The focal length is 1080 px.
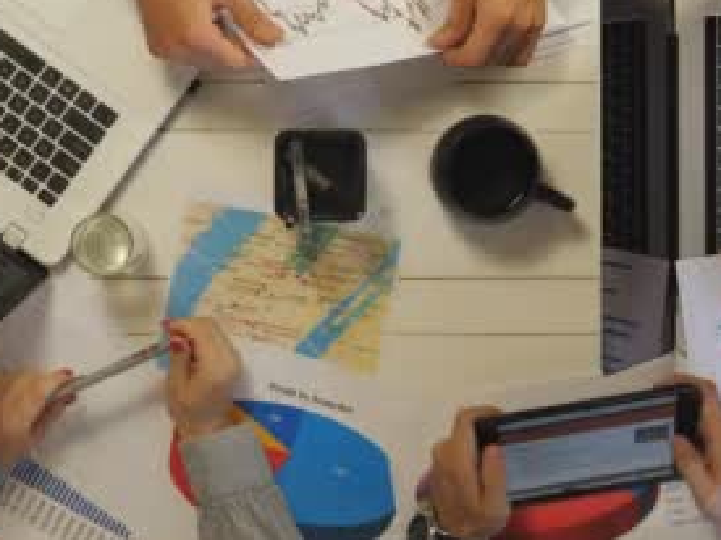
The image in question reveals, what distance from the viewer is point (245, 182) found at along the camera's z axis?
1.02 metres

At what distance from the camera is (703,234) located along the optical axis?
41.5 inches

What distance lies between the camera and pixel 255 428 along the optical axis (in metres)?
1.02

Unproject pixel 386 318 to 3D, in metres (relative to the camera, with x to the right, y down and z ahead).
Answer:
(0.02, 0.05, 1.03)

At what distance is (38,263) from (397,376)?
0.35m

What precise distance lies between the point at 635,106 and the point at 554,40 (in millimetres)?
111

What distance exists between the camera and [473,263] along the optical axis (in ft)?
3.39

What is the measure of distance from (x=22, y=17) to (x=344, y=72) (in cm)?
31

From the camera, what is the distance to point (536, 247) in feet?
3.39

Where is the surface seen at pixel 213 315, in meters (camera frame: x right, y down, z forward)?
(-0.14, 0.04, 1.02)

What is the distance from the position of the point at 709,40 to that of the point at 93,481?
0.73 meters

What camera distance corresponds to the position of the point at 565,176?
1028 mm

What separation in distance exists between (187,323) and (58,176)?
182mm

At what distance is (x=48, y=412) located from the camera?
1012 millimetres

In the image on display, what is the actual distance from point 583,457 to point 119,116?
0.54 metres

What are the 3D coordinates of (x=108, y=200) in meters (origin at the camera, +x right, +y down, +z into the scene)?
(-0.24, -0.07, 1.01)

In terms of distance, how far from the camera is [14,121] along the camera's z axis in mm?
994

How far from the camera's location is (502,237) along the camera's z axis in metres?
1.03
